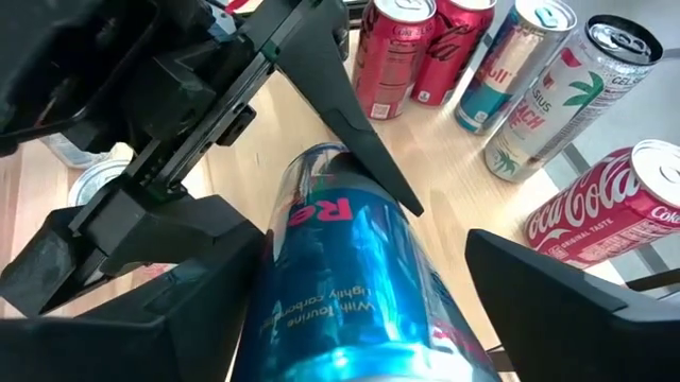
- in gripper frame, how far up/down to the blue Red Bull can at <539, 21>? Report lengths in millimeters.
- 84 mm up
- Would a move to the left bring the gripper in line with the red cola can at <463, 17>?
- No
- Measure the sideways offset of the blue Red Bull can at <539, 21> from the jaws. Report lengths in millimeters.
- 153 mm right
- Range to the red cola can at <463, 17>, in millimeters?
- Approximately 299 mm
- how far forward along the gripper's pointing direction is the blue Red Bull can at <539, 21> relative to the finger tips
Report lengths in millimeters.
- Approximately 212 mm
